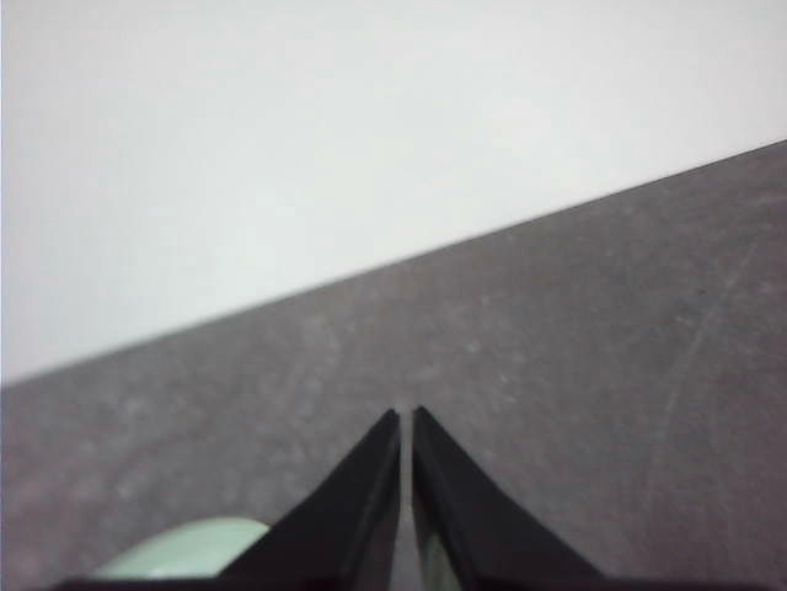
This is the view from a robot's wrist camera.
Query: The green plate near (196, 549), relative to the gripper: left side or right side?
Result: left
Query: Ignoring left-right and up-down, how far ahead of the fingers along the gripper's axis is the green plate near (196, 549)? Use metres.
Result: approximately 0.169 m
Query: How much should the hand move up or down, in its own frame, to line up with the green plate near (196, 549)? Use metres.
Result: down by 0.209 m
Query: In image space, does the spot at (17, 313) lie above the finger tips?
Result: yes
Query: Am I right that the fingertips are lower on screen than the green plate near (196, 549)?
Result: no
